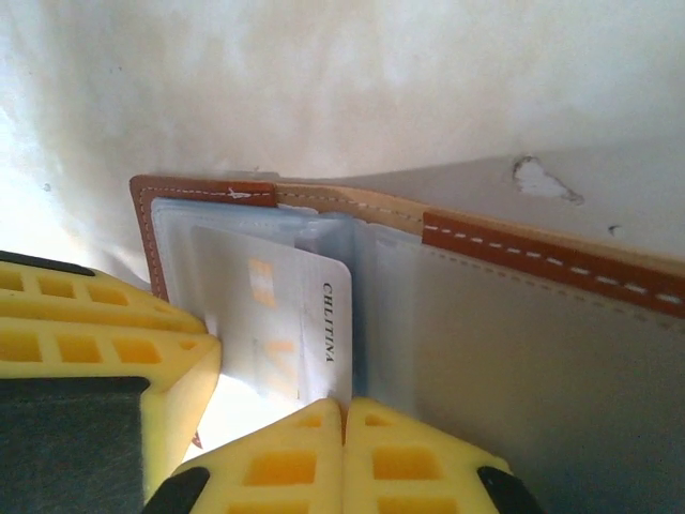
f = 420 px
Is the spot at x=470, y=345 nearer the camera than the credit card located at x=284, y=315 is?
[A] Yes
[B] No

A

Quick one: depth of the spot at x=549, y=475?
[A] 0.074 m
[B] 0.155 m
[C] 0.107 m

A

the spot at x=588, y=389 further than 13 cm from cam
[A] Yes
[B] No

B

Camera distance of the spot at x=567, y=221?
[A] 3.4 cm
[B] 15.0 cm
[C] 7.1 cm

C

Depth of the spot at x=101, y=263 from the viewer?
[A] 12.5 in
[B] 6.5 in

B

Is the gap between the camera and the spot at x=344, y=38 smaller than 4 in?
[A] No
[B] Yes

B

